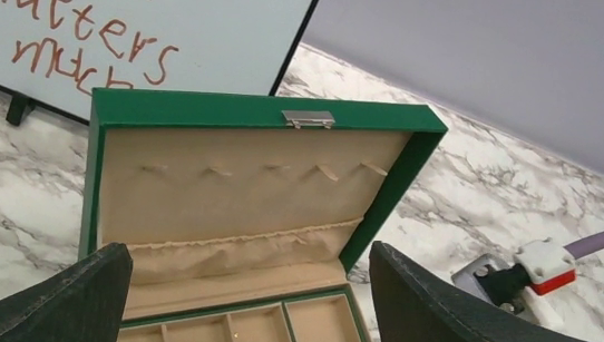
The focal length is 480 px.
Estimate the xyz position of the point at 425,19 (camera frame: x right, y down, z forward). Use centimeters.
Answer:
(16.3, -20.2, 66.4)

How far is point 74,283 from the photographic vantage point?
0.103 metres

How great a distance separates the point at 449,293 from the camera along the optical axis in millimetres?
102

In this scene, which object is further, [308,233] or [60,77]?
[60,77]

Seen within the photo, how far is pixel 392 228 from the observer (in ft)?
1.894

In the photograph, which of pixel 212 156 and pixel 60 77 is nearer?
pixel 212 156

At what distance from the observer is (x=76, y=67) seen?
42.4 cm

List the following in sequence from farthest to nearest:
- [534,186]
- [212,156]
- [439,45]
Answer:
1. [534,186]
2. [439,45]
3. [212,156]

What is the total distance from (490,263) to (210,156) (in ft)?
0.532

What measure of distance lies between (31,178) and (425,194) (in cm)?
45.8

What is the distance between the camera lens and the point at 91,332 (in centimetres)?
11.0

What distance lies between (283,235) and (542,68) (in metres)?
0.537

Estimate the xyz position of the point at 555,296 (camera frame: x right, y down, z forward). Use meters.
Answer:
(0.332, 0.166, 0.643)

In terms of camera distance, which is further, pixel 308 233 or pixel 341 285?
pixel 341 285

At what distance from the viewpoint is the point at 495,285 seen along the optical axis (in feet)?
0.718

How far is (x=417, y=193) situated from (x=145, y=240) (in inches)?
15.95

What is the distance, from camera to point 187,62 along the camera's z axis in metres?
0.434

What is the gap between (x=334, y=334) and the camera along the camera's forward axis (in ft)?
1.372

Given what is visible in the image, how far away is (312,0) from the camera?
42.4 cm

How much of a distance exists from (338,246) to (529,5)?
1.449 feet

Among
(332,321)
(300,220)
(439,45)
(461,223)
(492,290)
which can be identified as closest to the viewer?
(492,290)

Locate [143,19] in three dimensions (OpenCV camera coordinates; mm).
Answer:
(-139, -132, 417)

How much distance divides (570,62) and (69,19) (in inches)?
25.73
